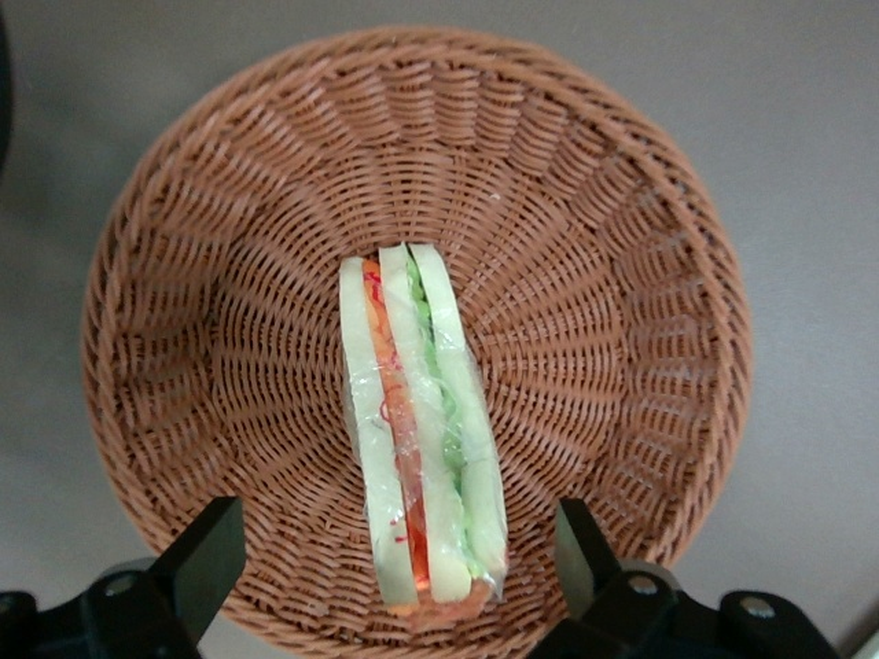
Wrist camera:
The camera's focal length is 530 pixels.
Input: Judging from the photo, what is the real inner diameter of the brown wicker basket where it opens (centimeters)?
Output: 27
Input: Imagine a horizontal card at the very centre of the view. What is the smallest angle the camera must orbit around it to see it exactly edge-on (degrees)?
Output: 81
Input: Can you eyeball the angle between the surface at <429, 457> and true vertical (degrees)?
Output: 46
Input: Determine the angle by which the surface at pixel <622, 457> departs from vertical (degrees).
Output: 29
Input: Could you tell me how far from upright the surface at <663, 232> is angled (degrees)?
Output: 26
